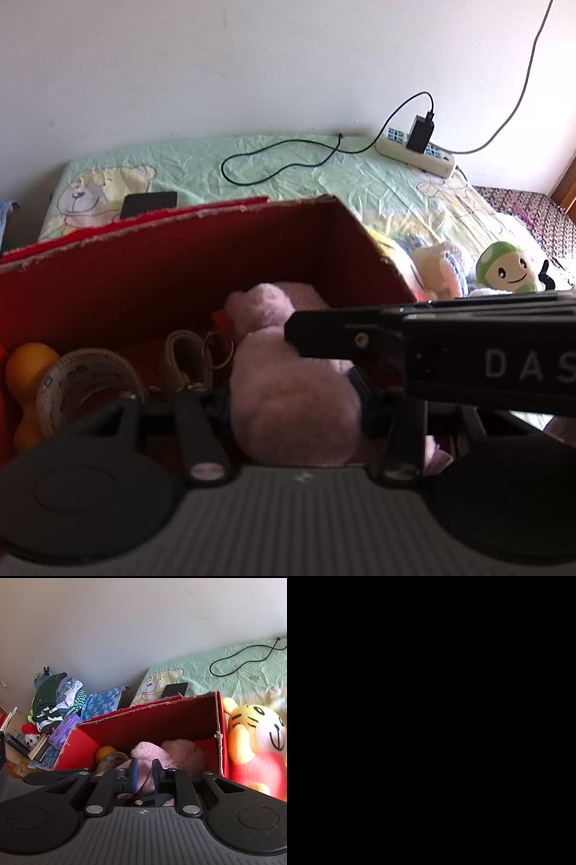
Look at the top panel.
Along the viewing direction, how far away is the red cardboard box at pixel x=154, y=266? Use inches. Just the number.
8.1
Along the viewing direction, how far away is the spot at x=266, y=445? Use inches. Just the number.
4.3
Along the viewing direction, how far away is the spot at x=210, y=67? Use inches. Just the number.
17.2
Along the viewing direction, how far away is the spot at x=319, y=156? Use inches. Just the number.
21.2
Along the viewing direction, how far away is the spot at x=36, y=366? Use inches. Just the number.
7.1
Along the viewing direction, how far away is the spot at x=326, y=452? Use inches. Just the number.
4.2
